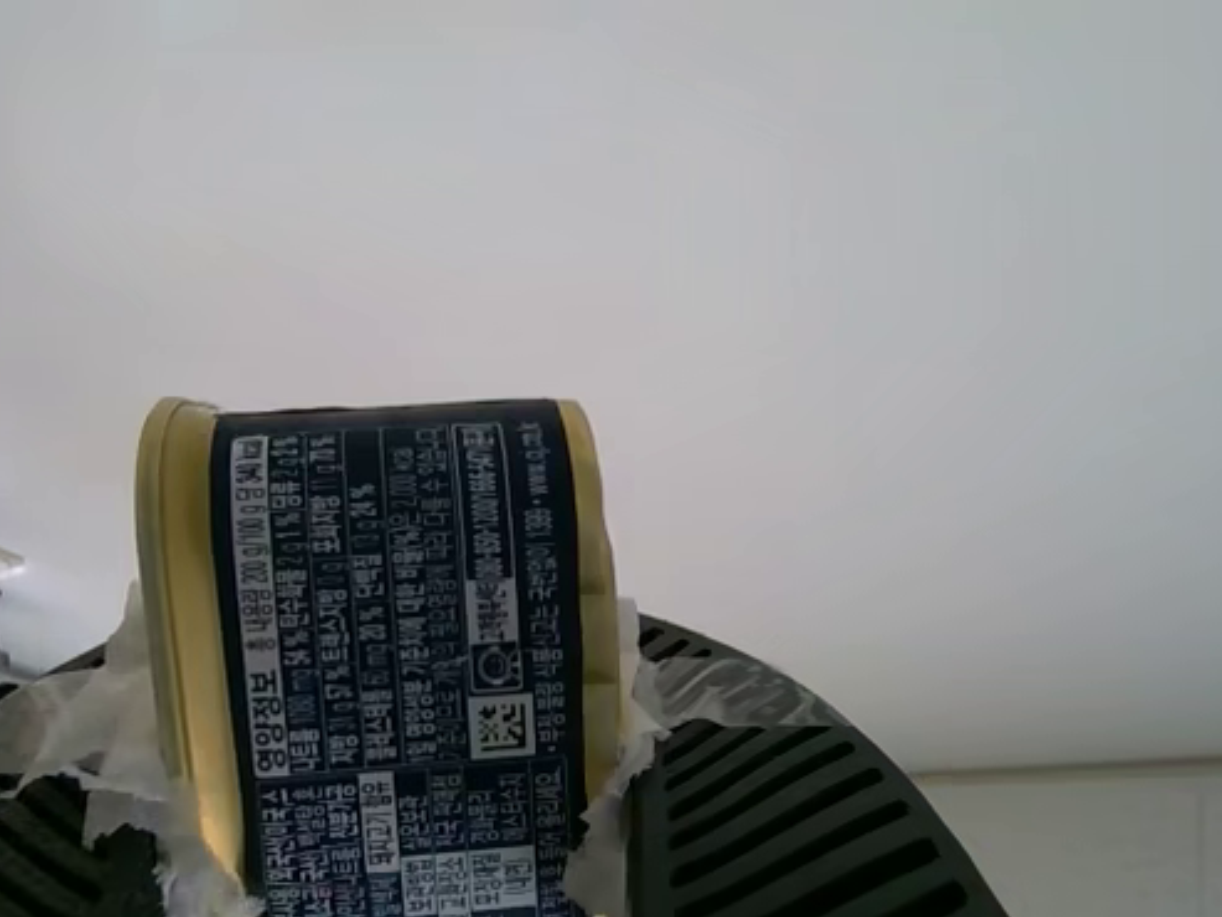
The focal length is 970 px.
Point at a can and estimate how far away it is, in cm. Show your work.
Pixel: (390, 695)
Opposite edges: (187, 793), (615, 741)
Size in the image = √((615 - 187)² + (793 - 741)²) = 431 px
Physical size ≈ 4.4 cm
Depth = focal length × physical size / size in the image = 970 × 4.4 / 431 = 9.9 cm
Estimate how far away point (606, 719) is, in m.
0.101
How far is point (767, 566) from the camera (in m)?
1.042
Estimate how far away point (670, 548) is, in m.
1.032
